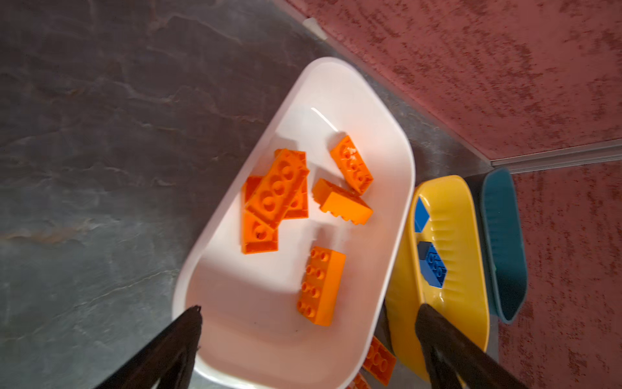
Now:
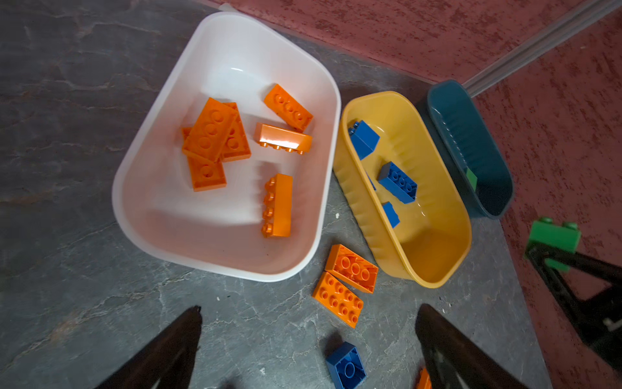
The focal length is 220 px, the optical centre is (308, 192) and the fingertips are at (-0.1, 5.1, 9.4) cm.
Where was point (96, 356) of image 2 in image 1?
out of view
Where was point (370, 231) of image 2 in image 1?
[398, 319]
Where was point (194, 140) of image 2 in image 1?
[259, 197]
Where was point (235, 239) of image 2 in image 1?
[269, 309]
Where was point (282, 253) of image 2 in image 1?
[312, 337]
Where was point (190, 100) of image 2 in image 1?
[266, 144]
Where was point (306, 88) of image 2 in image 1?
[377, 150]
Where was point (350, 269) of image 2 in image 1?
[371, 359]
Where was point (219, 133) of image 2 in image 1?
[285, 193]
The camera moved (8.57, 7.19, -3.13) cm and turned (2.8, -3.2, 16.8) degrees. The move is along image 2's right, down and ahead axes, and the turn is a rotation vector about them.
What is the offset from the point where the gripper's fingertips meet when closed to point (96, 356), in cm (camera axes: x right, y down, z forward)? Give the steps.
In image 1: out of view, so can't triangulate
Depth by eye ≈ 16.9 cm
Right of the camera ≈ -16.5 cm
Down from the camera ≈ 11.8 cm
From the fingertips = (right, down, depth) - fingertips = (-16.5, 11.8, 16.9) - (-0.1, 5.1, 9.4) = (-16.4, 6.7, 7.5) cm
Would the fingertips close on that exact spot? no
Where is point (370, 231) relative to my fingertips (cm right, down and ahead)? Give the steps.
In image 1: (398, 319)
Lens distortion: small
Without the rotation = (398, 319) rotated by (-2.8, 3.2, -16.8) degrees = (452, 302)
Shift in x = 452 - 370 = 82 px
Pixels from centre = 452 - 308 = 144 px
Depth = (focal length · move right - pixels from centre · move ahead) / shift = (220 · 8.57 - 144 · (-3.13)) / 82 = (1885.4 - (-450.72)) / 82 = 2336.12 / 82 = 28.5 cm
Right of the camera ≈ 8.0 cm
Down from the camera ≈ 4.7 cm
From the fingertips = (right, down, depth) - fingertips = (8.0, 4.7, 28.5) - (-0.1, 5.1, 9.4) = (8.1, -0.4, 19.1) cm
Would the fingertips close on that exact spot? no
